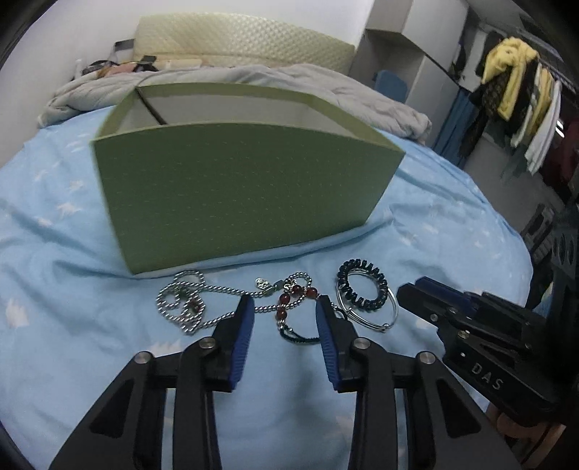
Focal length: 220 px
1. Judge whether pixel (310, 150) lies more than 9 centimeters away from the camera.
Yes.
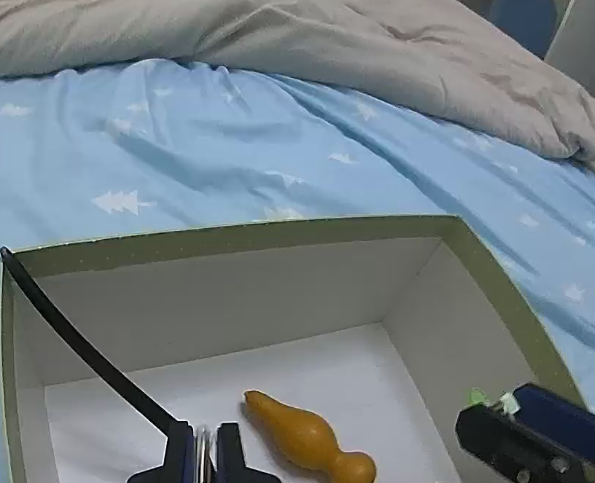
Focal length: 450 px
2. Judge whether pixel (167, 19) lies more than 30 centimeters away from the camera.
Yes.
